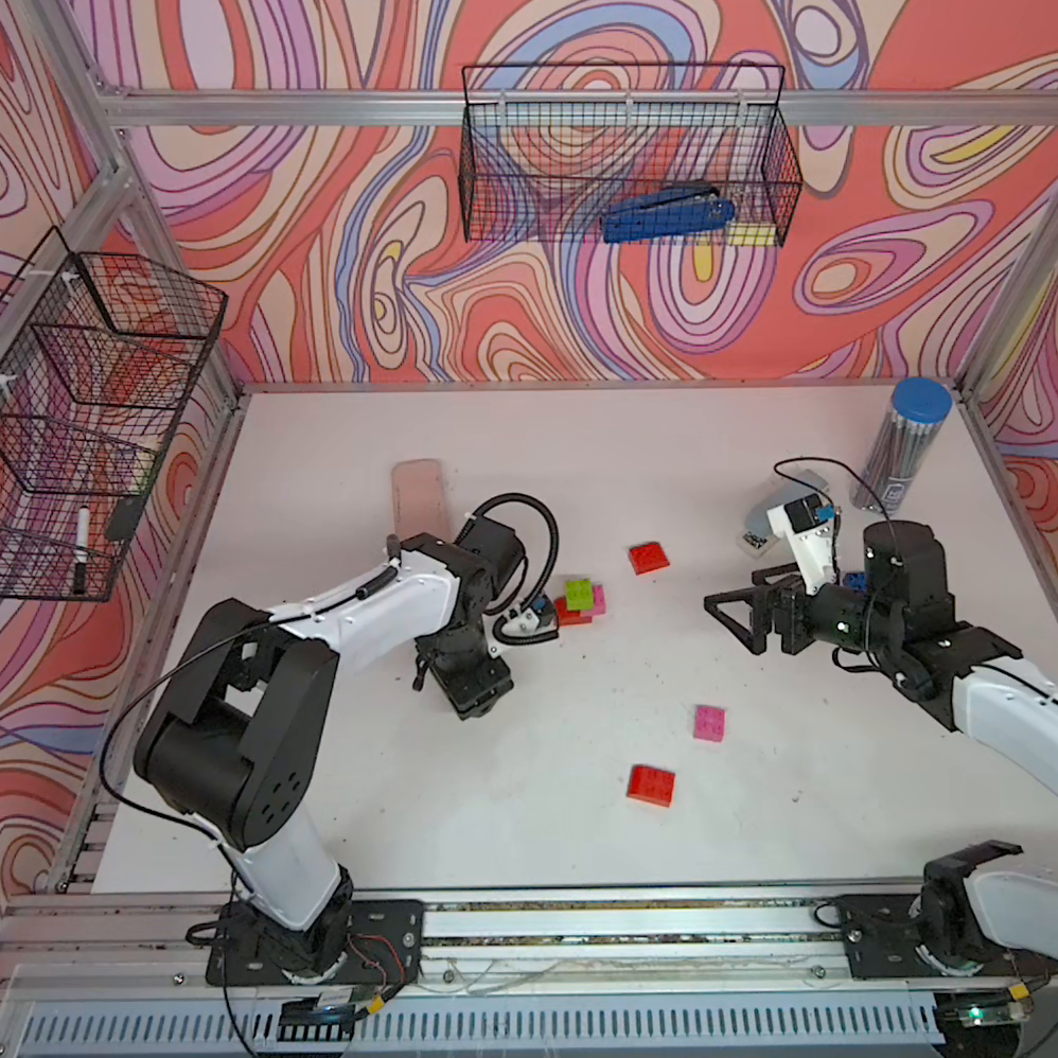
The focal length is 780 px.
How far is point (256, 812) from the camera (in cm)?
45.8
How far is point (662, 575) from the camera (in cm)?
101.6
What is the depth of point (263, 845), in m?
0.48
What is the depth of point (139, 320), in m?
1.00
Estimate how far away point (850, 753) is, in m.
0.86
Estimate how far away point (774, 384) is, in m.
1.26
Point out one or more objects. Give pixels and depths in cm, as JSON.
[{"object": "magenta lego brick", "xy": [711, 723], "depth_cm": 87.4}, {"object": "red lego brick", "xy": [655, 786], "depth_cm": 83.1}, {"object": "aluminium base rail", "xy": [623, 972], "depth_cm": 74.2}, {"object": "red lego brick", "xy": [647, 558], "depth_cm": 100.4}, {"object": "blue capped clear cylinder", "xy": [921, 404], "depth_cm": 92.9}, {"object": "grey small case", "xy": [750, 543], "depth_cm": 102.9}]
